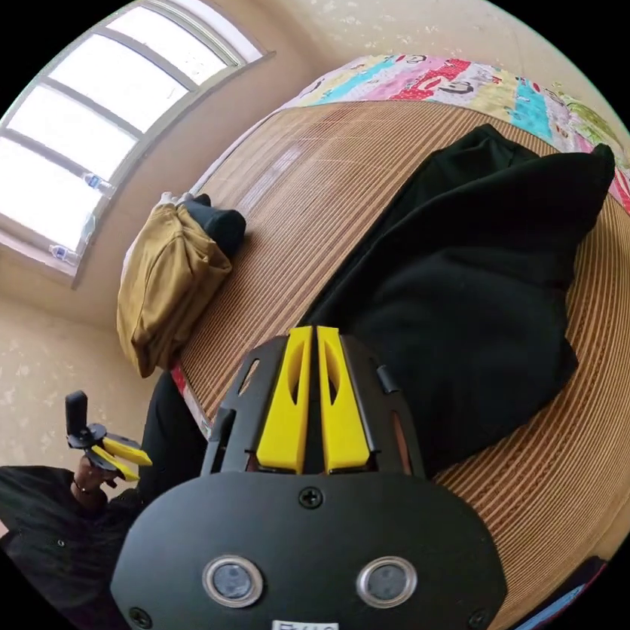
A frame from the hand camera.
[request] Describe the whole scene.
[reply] A wide fisheye view shows a bed-like surface covered with a striped brown mat, with a black garment on one side and a pile of clothes, including a mustard one, on the other. A gripper with yellow fingers is in the foreground, and a person in dark clothing at the lower left holds another gripper with yellow fingers. A bright window is at the upper left, and colourful patterned fabric lies along the far edge of the mat.
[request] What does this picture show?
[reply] A black gripper with yellow fingers is held over a striped brown mat where a black garment is spread out, with a pile of clothes nearby.
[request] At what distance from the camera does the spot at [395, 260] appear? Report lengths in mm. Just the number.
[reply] 226
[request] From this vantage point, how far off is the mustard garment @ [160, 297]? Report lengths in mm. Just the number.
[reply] 316
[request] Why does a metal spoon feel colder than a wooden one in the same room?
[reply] Metal conducts heat away from your hand faster than wood does.
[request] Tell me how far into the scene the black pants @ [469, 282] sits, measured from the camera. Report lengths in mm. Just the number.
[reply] 180
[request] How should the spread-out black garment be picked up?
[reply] Pinch an edge and lift gently.
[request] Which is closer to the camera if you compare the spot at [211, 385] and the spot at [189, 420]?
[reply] spot at [211, 385]
